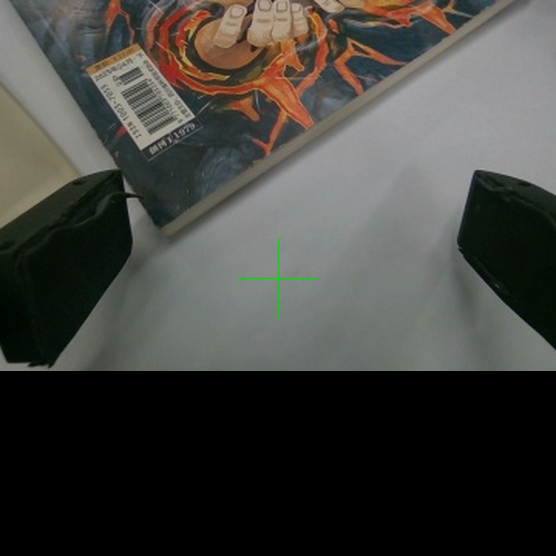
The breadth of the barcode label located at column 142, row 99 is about 2.2 centimetres.
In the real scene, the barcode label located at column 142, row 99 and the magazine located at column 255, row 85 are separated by 4.0 centimetres, point to point.
